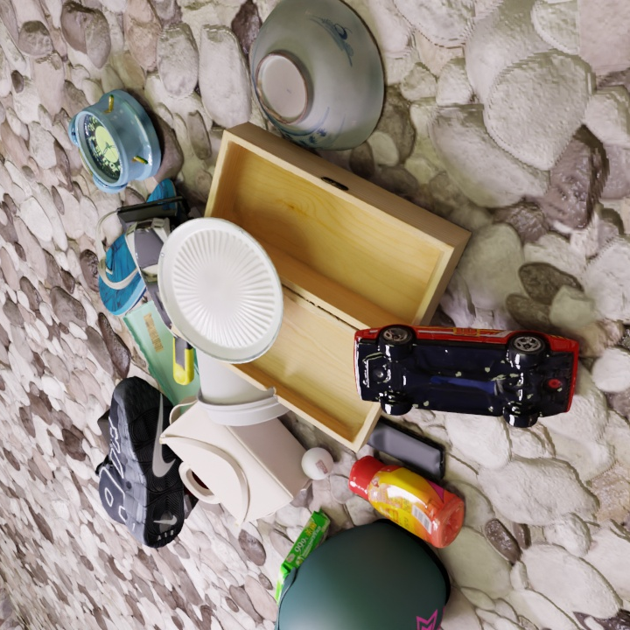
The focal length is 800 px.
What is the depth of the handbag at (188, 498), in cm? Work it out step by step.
Opposite edges: (97, 421), (190, 513)
Physical span ≈ 21.4 cm
Apparent span = √((190 − 97)² + (513 − 421)²) = 131 px
Depth = focal length × physical span ÷ apparent span = 800 × 21.4 ÷ 131 = 130.7 cm
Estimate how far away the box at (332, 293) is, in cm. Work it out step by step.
Opposite edges: (205, 203), (433, 316)
Physical span ≈ 25.3 cm
Apparent span = √((433 − 205)² + (316 − 203)²) = 254 px
Depth = focal length × physical span ÷ apparent span = 800 × 25.3 ÷ 254 = 79.7 cm
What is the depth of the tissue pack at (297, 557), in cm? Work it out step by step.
Opposite edges: (326, 514), (275, 597)
Physical span ≈ 13.2 cm
Apparent span = √((326 − 275)² + (597 − 514)²) = 97 px
Depth = focal length × physical span ÷ apparent span = 800 × 13.2 ÷ 97 = 108.9 cm
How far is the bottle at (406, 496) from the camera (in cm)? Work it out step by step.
Opposite edges: (353, 464), (460, 530)
Physical span ≈ 14.3 cm
Apparent span = √((460 − 353)² + (530 − 464)²) = 126 px
Depth = focal length × physical span ÷ apparent span = 800 × 14.3 ÷ 126 = 90.8 cm
